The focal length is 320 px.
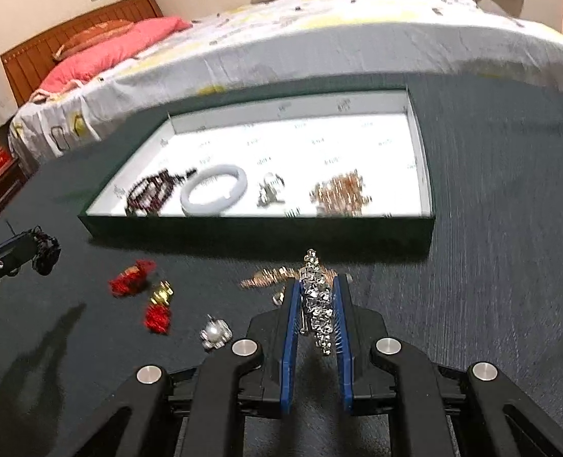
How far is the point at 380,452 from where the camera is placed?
0.381ft

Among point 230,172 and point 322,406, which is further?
point 230,172

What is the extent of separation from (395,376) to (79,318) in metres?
0.260

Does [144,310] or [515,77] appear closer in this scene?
[144,310]

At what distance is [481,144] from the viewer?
255 mm

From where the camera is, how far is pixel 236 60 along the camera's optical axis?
22.59 inches

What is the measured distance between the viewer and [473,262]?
17.3cm

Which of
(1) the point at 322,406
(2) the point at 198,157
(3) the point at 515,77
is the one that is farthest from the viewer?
(3) the point at 515,77

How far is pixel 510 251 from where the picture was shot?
0.555 ft

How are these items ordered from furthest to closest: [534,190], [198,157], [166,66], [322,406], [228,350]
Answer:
1. [166,66]
2. [198,157]
3. [534,190]
4. [322,406]
5. [228,350]

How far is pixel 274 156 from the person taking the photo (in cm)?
31.5

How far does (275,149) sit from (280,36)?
0.344 meters

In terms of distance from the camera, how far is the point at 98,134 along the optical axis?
31.87 inches

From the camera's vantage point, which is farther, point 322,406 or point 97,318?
point 97,318

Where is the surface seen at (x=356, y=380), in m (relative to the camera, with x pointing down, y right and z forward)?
(0.036, 0.017, 0.067)

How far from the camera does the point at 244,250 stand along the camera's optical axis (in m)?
0.232

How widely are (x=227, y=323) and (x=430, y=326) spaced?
0.404 ft

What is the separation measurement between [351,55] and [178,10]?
2.023 meters

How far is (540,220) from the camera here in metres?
0.176

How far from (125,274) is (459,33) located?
1.946 feet

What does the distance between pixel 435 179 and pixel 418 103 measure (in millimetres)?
173

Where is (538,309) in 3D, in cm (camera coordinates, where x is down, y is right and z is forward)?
(5.2, 15.0, 13.5)

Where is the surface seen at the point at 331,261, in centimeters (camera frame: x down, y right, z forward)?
(2.2, 3.3, 20.5)
